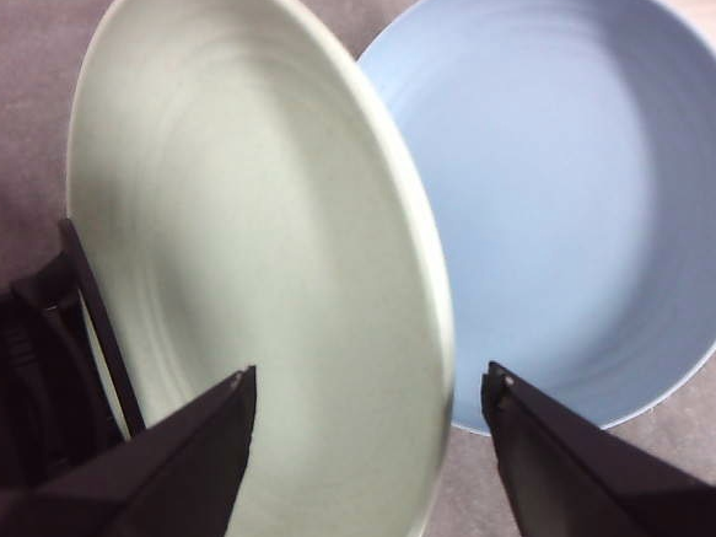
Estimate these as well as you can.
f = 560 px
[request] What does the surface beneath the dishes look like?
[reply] A dull greyish-brown surface
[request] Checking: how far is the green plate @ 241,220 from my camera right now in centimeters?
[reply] 18.9
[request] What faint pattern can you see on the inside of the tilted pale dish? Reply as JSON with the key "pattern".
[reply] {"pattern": "concentric rings"}
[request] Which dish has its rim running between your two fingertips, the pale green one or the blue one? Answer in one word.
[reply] Green
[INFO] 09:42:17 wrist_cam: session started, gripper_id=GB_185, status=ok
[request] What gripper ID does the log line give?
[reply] The log line gives the gripper ID as GB_185.
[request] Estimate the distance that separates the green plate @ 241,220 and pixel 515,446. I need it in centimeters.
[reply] 11.7
